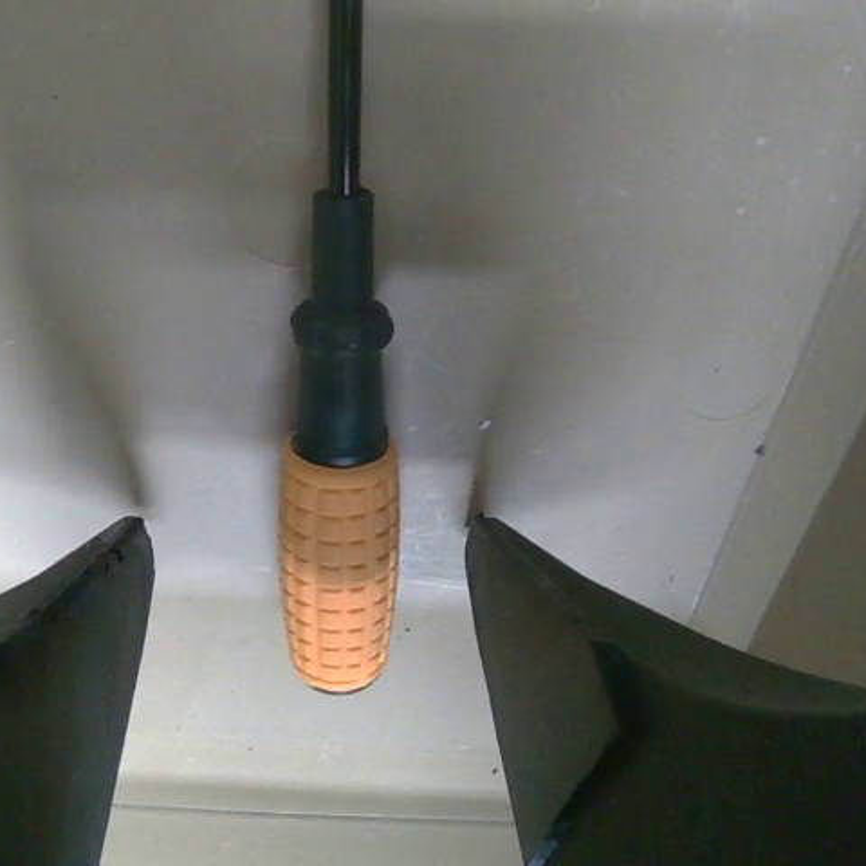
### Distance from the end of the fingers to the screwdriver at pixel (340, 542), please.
~1.6cm

